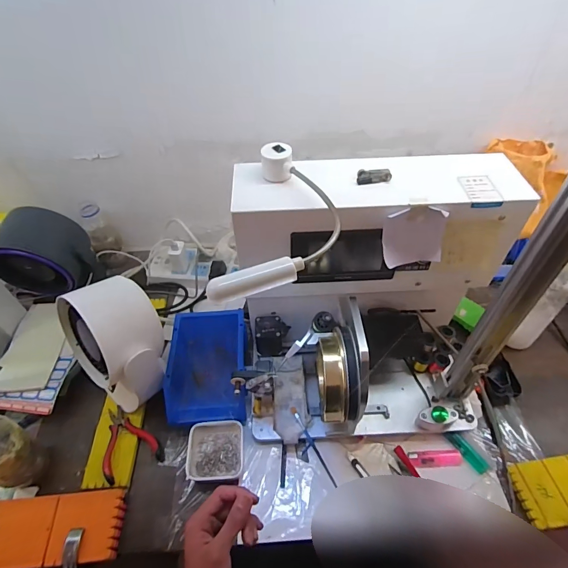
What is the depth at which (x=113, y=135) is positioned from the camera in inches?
29.13

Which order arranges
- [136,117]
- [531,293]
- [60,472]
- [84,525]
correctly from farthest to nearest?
1. [136,117]
2. [60,472]
3. [84,525]
4. [531,293]

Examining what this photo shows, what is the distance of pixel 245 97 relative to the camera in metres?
0.69

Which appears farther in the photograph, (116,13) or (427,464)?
(116,13)

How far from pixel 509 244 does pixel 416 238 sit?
12.5 centimetres

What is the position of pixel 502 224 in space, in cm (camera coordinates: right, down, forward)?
(26.1, -7.1, 43.9)

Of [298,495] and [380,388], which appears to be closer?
[298,495]

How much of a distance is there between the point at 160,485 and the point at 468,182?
23.32 inches

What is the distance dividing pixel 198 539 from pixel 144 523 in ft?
0.60

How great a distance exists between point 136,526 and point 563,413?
26.35 inches

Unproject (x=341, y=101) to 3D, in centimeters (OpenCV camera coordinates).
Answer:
(10.7, -33.9, 68.2)

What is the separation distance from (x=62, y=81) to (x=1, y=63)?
8.9 cm

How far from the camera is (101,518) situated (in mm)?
497

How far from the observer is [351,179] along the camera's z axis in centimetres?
45.1

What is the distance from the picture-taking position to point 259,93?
0.69m

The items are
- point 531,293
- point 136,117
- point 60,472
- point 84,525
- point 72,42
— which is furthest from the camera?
point 136,117

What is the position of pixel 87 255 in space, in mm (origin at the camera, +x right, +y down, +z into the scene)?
(-398, -58, 743)

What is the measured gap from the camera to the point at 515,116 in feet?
2.31

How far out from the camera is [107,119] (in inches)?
28.43

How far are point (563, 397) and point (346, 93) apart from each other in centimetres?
64.2

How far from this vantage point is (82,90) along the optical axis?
0.69 metres

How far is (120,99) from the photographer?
0.70 m

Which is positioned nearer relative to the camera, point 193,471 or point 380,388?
point 193,471
